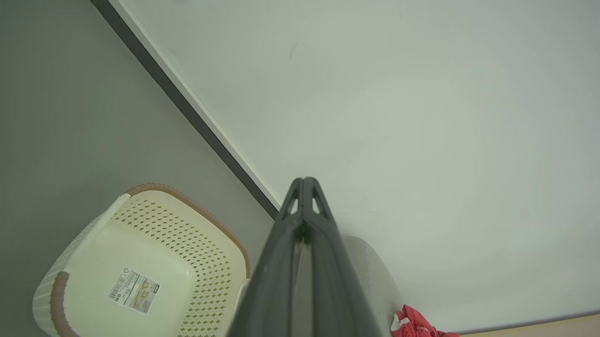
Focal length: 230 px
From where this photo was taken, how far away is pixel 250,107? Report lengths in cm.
58.2 cm
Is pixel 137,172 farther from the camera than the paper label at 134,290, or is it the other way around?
pixel 137,172
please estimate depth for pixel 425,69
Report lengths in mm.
495 mm
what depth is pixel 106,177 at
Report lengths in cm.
42.3 cm
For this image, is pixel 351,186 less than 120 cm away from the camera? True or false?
true
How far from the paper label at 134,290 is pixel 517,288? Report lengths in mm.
1435 mm
